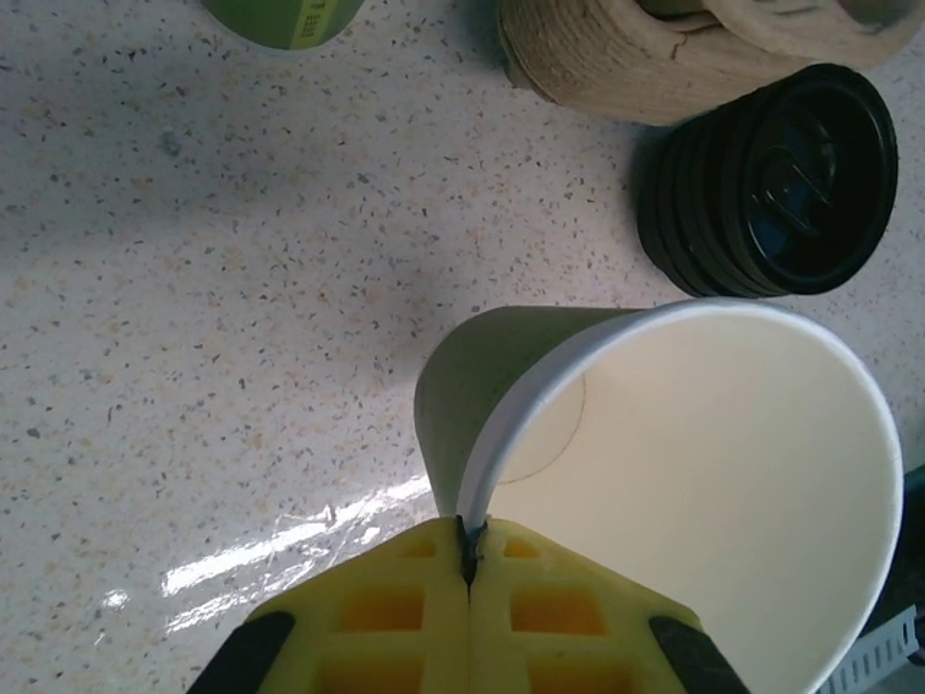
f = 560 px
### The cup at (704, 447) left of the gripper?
No.

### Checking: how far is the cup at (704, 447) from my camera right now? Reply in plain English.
That's 14.4cm.

